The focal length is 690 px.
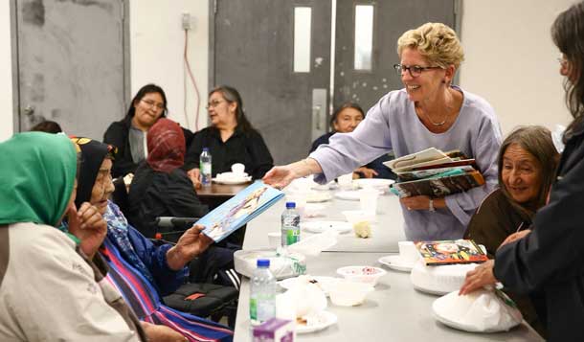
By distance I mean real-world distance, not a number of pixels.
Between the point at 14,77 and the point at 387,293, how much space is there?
5.58 meters

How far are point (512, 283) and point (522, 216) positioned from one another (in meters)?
0.81

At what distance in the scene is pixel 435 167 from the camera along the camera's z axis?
268 centimetres

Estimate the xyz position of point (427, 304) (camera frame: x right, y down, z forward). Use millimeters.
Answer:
(435, 427, 2227)

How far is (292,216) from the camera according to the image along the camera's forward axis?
9.27ft

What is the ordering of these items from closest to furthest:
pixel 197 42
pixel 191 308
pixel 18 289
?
pixel 18 289, pixel 191 308, pixel 197 42

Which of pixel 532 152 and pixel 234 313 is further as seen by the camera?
pixel 234 313

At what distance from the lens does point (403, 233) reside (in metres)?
3.37

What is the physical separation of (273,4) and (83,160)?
4.81 metres

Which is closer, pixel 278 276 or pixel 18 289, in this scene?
pixel 18 289

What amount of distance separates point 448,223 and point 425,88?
58 centimetres

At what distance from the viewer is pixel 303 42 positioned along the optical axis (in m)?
6.89

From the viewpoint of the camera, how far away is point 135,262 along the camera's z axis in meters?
2.64

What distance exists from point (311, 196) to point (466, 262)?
2044 mm

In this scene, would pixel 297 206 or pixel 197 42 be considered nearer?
pixel 297 206

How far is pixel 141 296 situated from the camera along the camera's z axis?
8.36ft

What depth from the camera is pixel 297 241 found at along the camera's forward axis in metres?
2.81

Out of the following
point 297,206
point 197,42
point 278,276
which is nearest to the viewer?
point 278,276

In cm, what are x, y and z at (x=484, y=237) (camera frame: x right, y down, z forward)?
(73, 25, 262)

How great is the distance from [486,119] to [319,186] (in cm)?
214

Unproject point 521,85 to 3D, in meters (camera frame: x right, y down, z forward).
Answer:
(2.25, -0.84, 6.80)

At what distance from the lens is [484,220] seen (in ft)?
8.63

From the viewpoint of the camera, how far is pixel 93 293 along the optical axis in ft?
5.59
